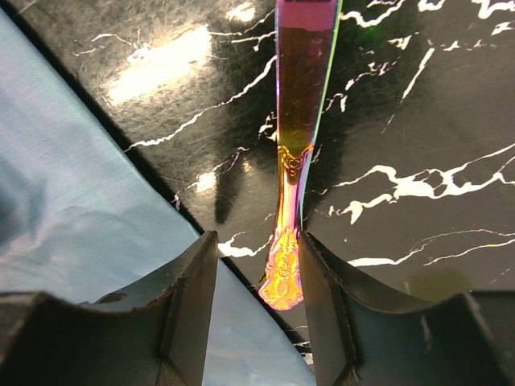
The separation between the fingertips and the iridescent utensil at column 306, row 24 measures 9.1 centimeters.
